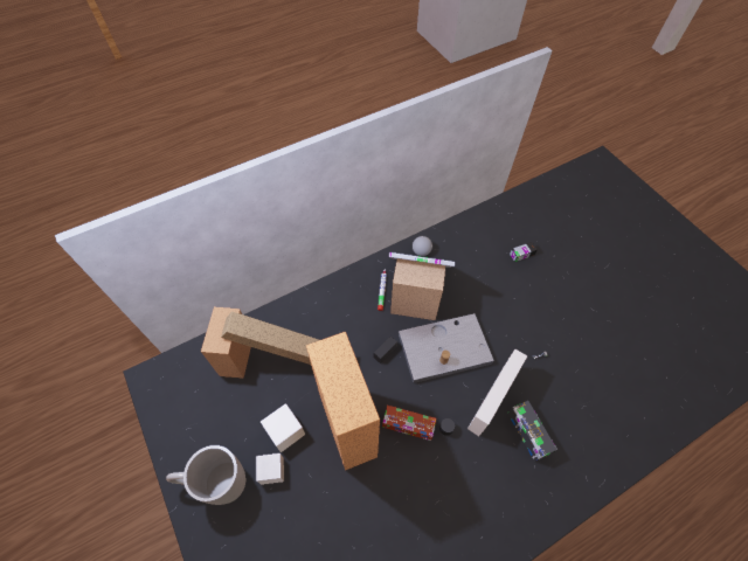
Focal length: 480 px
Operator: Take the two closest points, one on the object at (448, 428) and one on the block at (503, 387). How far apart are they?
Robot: 2.8 cm
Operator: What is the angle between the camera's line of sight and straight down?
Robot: 31°
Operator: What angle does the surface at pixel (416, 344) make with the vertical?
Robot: 90°
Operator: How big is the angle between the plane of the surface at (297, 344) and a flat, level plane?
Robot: 32°
